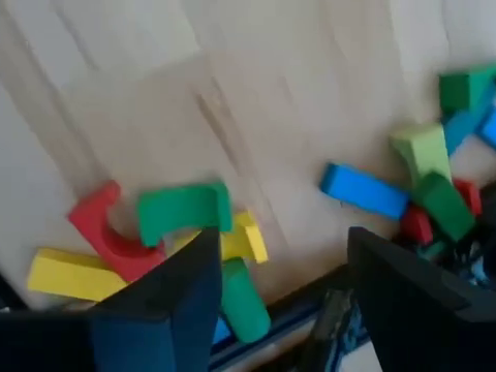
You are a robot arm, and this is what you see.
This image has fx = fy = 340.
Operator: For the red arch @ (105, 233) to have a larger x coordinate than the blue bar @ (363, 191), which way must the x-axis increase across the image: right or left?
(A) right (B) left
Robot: (B)
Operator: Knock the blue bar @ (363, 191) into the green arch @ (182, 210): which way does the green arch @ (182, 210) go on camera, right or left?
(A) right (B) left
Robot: (B)
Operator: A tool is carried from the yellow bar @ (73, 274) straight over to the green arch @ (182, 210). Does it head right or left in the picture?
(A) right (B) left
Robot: (A)
